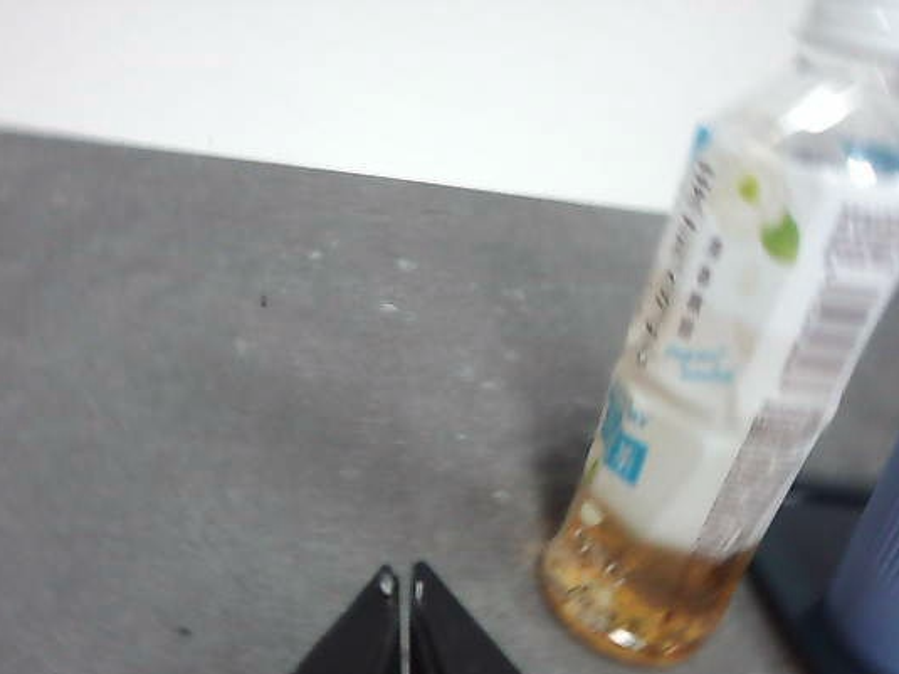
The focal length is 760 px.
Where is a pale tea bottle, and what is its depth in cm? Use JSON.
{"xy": [730, 387], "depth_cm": 21.0}
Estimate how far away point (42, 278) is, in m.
0.435
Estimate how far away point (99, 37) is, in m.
0.597
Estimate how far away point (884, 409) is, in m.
0.471
